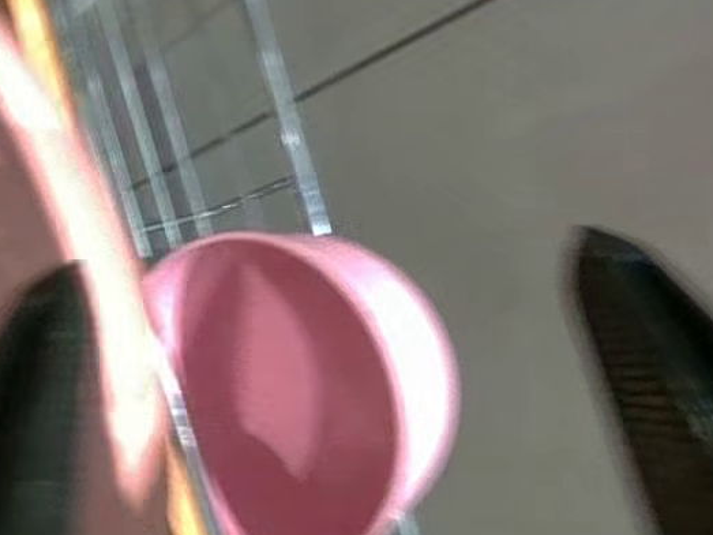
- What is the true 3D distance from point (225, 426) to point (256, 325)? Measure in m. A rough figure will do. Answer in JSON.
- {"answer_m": 0.04}
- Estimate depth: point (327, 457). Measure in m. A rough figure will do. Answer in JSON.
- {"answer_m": 0.34}
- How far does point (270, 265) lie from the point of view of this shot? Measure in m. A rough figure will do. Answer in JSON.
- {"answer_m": 0.34}
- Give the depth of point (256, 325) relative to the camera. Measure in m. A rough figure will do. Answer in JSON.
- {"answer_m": 0.35}
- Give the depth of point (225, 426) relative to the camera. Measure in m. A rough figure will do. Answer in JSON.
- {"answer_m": 0.36}
